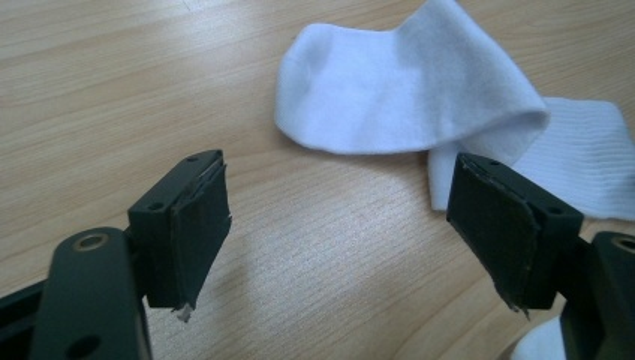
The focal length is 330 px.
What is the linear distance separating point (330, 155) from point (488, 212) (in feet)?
0.271

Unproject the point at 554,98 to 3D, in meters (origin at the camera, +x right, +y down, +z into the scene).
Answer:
(0.128, -0.044, 0.174)

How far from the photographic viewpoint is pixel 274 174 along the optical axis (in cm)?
14.8

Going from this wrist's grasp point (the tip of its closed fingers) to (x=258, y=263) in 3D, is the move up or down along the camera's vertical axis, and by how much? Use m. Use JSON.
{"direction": "down", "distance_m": 0.031}

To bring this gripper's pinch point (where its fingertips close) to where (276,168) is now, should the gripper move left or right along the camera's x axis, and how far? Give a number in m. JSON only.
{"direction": "left", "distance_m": 0.029}

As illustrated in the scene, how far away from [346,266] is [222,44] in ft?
0.460

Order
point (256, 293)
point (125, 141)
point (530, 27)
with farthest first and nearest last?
point (530, 27), point (125, 141), point (256, 293)

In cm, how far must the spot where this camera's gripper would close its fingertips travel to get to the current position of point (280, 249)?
4.1

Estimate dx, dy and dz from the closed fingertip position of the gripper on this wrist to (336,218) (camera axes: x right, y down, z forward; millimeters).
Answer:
(-2, 14, 29)

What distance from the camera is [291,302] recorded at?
123mm

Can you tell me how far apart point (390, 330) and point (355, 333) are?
0.013 m

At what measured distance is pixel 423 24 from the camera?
0.575ft

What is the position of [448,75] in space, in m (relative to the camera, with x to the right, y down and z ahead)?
(0.064, -0.051, 0.158)

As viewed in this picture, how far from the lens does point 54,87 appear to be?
0.523ft

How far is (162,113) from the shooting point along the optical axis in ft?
0.519

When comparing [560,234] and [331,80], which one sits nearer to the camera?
[560,234]

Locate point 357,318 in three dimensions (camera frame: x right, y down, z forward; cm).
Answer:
(1.5, 5.2, 12.2)

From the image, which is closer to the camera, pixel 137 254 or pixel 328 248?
pixel 137 254

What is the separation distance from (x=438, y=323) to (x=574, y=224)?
7.2cm

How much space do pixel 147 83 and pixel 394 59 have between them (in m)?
0.132

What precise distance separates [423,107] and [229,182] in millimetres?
101

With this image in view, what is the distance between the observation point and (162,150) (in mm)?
148

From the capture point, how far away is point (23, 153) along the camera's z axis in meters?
0.141

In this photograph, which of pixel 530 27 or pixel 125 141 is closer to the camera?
pixel 125 141

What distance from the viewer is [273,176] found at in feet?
0.483

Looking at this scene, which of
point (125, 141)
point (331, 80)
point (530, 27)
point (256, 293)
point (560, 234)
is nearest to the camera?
point (560, 234)

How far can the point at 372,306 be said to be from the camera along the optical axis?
0.408 ft
